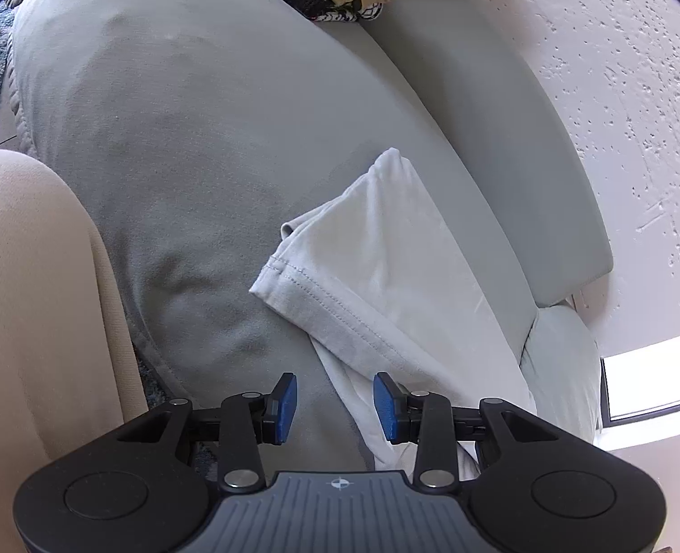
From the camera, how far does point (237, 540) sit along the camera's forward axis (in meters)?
0.040

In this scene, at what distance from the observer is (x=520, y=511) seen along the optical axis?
0.043m

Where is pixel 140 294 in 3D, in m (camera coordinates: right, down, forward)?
(-0.095, 0.007, 0.139)

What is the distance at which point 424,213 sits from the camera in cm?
33.0

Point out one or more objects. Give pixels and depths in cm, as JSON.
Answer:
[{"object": "backrest", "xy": [492, 132], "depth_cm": 58.4}, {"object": "grey sofa seat cushion", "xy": [178, 142], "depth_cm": 15.7}, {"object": "stitched hem", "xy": [327, 296], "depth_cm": 18.6}]

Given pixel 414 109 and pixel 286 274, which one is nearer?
pixel 286 274

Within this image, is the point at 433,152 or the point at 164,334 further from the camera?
the point at 433,152

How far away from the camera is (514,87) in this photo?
1.789 feet

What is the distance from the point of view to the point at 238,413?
86 mm

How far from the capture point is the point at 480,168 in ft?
2.005

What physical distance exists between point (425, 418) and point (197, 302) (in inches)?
4.71

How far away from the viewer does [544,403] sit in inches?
17.82

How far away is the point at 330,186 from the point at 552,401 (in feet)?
1.692

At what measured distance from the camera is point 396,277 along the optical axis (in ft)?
0.802

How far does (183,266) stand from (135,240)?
2.9 cm

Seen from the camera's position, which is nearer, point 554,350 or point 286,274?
point 286,274

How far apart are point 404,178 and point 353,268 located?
0.155 metres

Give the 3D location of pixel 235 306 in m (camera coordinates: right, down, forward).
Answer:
(-0.053, 0.015, 0.163)
